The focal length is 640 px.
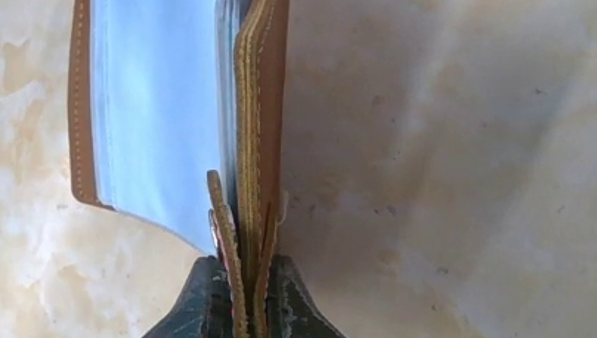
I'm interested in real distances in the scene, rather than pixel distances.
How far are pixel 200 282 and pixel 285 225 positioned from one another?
8.4 centimetres

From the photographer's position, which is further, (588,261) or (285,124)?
(285,124)

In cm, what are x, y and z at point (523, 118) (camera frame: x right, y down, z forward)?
(5.5, -1.2, 16.0)

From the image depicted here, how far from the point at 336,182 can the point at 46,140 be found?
17.3cm

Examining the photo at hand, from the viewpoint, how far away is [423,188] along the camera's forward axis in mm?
175

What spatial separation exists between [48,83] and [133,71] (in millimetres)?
136

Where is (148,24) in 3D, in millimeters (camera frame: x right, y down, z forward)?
(-44, -42, 185)

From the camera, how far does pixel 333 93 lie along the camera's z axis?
0.20m

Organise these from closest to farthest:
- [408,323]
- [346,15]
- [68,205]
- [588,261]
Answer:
[588,261] < [408,323] < [346,15] < [68,205]

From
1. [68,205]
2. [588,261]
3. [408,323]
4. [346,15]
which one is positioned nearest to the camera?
[588,261]

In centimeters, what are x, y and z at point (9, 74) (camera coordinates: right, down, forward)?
(-15.5, -5.0, 33.4)

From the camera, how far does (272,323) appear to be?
103 millimetres

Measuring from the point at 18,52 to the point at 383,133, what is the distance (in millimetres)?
231

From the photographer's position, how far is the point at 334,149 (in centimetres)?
19.5

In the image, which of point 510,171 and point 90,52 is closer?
point 510,171

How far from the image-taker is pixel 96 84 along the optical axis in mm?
203

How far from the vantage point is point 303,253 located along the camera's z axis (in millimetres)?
198

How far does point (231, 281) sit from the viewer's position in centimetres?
11.4

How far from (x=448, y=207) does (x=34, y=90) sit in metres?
0.23

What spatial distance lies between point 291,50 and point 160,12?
0.05 metres

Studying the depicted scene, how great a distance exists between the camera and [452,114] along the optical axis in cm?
17.2

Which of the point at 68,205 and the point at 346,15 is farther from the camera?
the point at 68,205

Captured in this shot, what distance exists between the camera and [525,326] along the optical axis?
0.15 m
